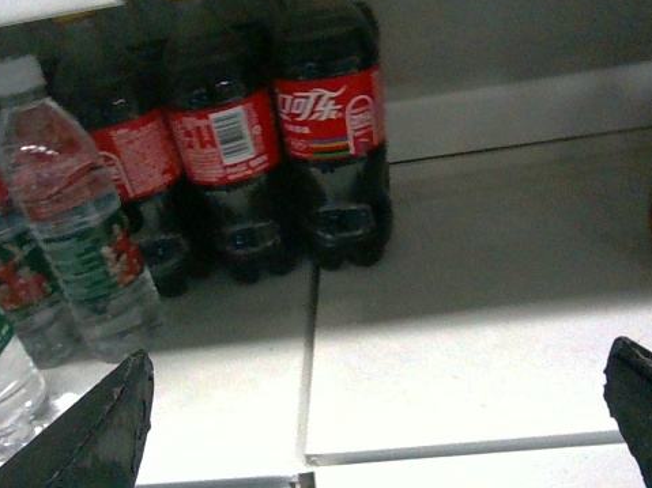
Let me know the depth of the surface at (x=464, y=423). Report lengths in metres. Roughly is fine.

0.30 metres.

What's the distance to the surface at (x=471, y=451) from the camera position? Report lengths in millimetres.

292 millimetres.

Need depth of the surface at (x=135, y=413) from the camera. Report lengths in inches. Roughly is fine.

4 inches.

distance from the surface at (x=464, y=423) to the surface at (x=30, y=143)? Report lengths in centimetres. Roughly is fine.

30 centimetres.

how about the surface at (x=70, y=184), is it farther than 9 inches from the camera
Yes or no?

Yes.

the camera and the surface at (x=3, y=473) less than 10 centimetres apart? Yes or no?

Yes.

